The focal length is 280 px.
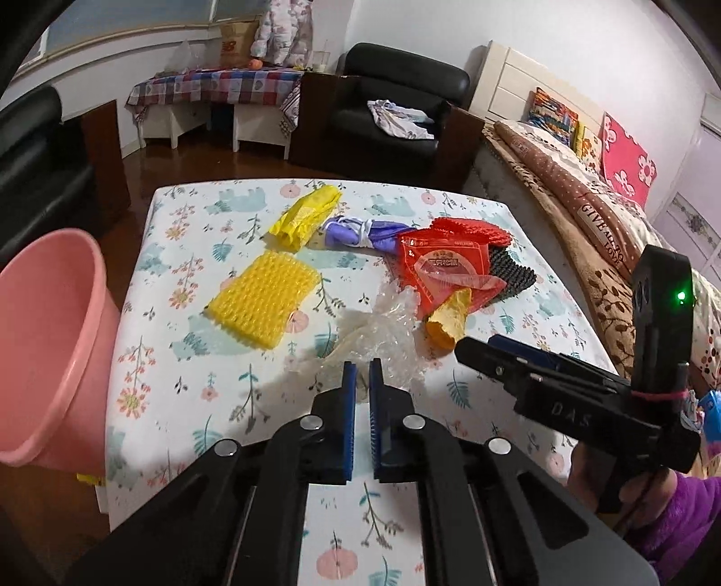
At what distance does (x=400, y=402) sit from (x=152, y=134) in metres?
2.28

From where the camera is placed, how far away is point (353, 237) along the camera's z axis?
0.25 m

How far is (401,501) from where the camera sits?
0.13 metres

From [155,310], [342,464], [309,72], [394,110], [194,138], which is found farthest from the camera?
[194,138]

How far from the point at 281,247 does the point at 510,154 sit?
3.532 ft

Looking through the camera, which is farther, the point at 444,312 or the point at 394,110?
the point at 394,110

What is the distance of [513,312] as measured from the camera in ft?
0.87

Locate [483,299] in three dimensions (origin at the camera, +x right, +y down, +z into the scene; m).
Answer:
(0.111, 0.003, 0.235)

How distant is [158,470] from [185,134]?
2.34 m

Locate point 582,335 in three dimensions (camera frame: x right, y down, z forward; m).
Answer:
(0.281, 0.050, 0.267)

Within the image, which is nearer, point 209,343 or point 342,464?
point 342,464

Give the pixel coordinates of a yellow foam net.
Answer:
(264, 304)

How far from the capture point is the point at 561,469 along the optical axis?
153mm

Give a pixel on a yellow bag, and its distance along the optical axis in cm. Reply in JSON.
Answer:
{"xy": [307, 216], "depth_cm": 24.9}

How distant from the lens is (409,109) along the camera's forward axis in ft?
4.36

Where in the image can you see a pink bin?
(50, 343)

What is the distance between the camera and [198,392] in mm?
148

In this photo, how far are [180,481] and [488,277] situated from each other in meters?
0.26

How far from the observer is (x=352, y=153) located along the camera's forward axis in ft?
4.21

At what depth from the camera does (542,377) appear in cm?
10.8
